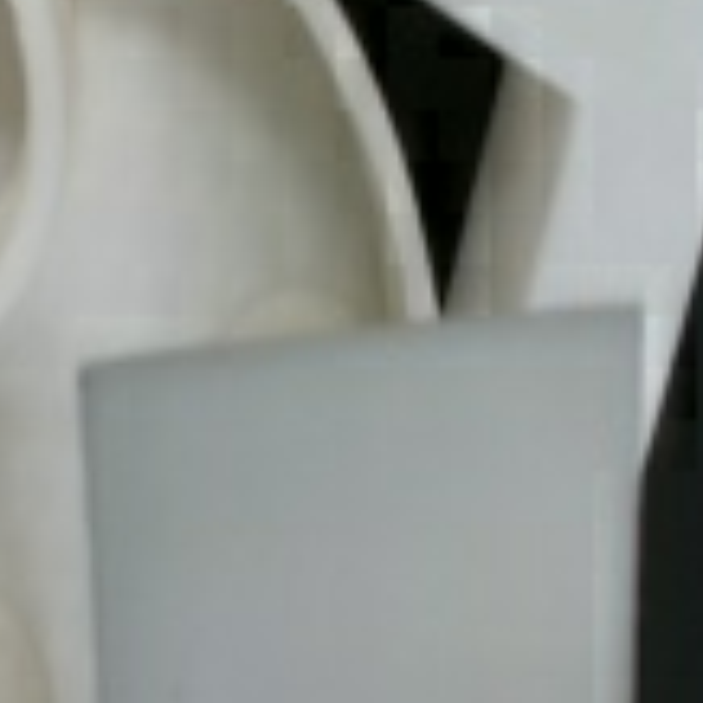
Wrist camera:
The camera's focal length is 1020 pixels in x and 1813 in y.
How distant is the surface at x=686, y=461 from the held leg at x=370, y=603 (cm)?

11.4 cm

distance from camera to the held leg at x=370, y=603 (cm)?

7.2 cm

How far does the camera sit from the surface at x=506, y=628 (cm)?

7.3 cm

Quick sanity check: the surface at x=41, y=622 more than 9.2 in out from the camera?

no

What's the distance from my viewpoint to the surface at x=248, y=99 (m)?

0.144 m

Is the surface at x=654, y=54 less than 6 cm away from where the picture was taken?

no

